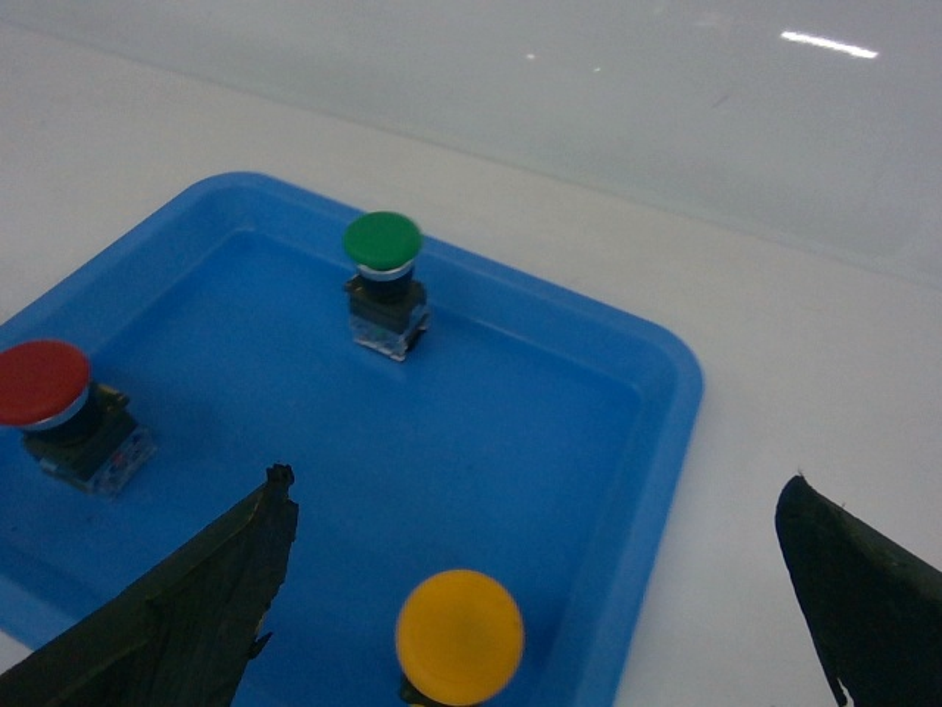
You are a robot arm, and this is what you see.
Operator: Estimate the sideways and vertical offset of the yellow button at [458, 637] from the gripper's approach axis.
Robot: It's 1.7 cm left and 8.8 cm down in the gripper's frame.
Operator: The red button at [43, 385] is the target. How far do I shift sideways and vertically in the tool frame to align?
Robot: To line the gripper up with the red button at [43, 385] in its own frame, it should move 17.7 cm left and 4.5 cm down.
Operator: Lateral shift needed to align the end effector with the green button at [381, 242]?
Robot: Maybe 6.0 cm left.
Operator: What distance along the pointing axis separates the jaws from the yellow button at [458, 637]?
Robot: 3.7 cm or so.
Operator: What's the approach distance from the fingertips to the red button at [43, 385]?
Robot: 11.0 cm forward.
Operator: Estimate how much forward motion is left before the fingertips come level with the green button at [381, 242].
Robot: 19.5 cm in the pointing direction.
